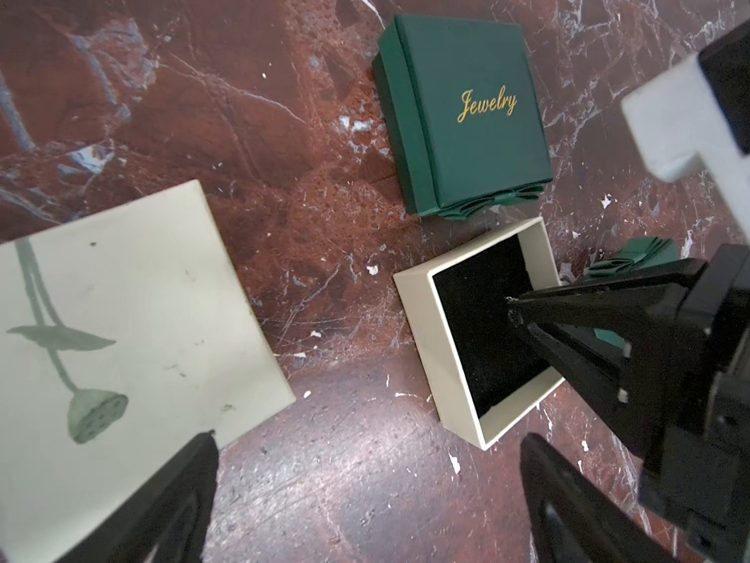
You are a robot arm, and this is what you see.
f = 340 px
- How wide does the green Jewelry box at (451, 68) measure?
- Roughly 86 millimeters.
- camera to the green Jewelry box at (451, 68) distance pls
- Roughly 162 millimeters.
